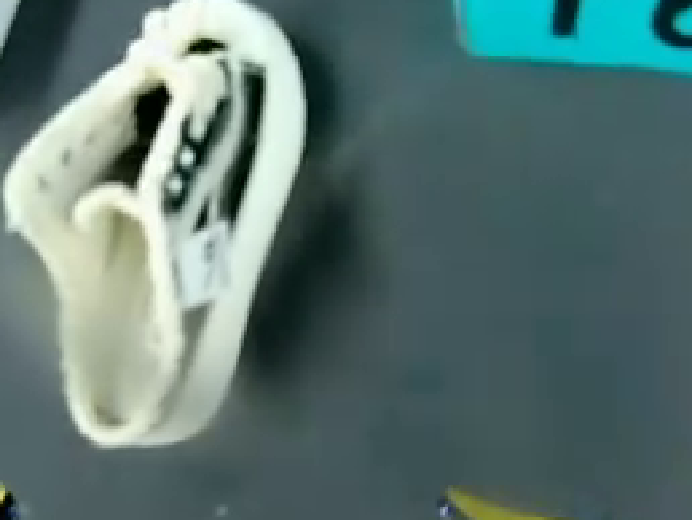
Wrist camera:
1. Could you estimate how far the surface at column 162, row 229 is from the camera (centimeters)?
About 22.4 cm.
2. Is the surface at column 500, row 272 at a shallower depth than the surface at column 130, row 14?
yes
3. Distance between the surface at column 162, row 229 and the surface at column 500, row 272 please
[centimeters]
About 16.4 cm.
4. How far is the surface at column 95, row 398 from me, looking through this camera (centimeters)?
Somewhere near 25.5 cm.
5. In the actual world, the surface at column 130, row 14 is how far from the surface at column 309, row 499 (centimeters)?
About 36.6 cm, straight-line.
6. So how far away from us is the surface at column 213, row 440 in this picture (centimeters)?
The depth is 28.2 cm.
